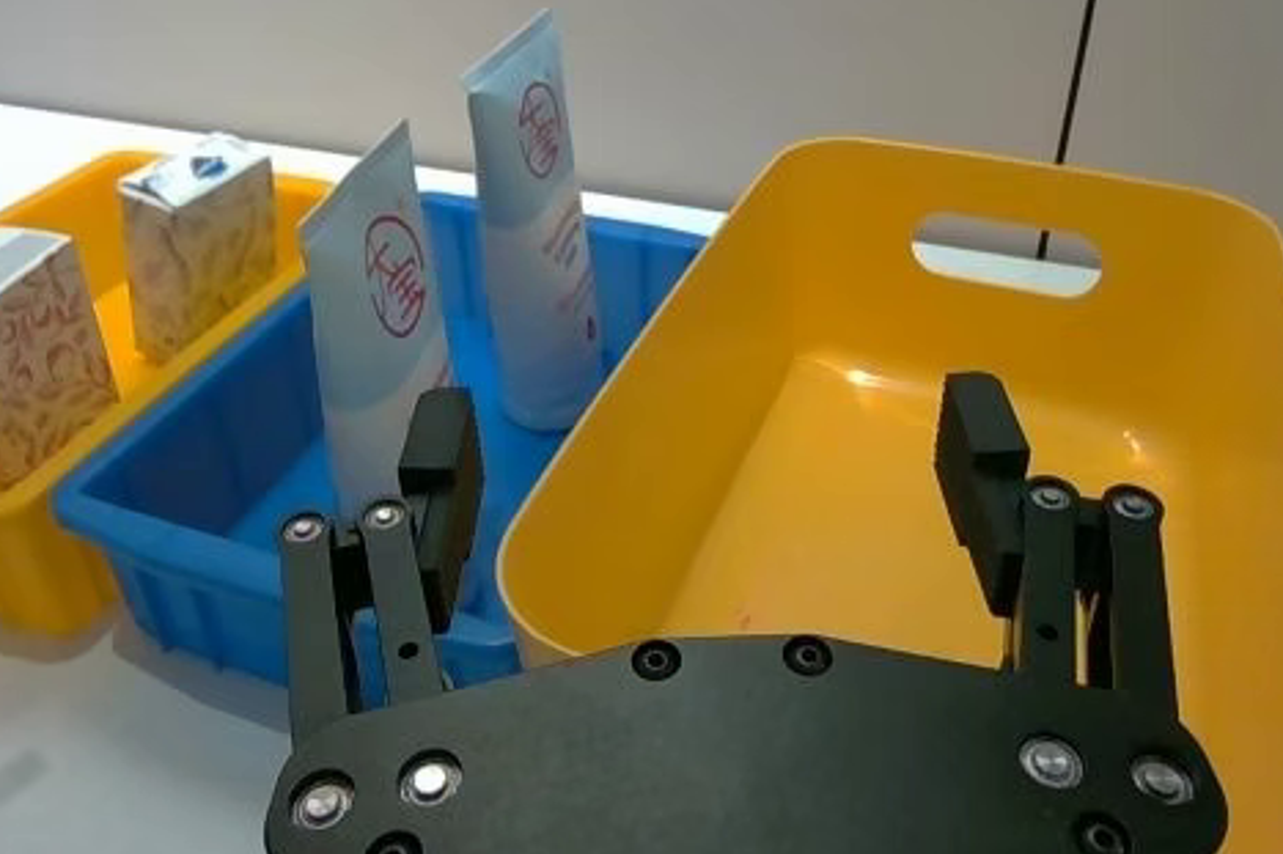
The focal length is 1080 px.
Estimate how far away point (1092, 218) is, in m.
0.406
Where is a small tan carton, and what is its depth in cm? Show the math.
Position in the image: (196, 248)
Endpoints: (127, 252), (273, 243)
Size in the image = √((273 - 127)² + (252 - 243)²) = 146 px
True size ≈ 6.4 cm
Distance from the camera = focal length · true size / size in the image = 1080 · 6.4 / 146 = 47.3 cm
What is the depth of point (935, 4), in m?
0.549
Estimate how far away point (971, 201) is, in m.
0.423
